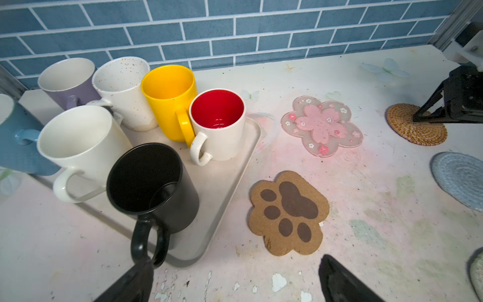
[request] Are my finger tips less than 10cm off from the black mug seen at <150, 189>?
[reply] No.
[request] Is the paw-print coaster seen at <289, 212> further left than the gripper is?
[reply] No.
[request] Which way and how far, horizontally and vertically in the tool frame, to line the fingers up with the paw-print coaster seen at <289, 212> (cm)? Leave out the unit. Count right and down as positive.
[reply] (8.2, 9.5)
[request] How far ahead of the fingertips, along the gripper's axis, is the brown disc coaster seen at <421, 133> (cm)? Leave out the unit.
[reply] 25.4
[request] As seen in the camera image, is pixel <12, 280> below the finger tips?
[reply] Yes.
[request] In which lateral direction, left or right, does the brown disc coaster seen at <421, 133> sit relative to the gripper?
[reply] right
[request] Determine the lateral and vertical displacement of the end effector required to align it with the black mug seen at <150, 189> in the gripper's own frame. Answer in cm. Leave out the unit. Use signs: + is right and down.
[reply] (-12.9, 6.2)
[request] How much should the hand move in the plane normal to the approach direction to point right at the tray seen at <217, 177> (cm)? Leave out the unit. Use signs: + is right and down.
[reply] (-3.2, 6.5)
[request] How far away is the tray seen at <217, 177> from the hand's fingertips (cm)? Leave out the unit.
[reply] 19.5
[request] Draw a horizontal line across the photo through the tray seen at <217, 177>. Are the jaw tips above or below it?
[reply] Below.
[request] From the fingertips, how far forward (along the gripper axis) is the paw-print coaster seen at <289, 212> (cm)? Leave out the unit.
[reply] 13.6
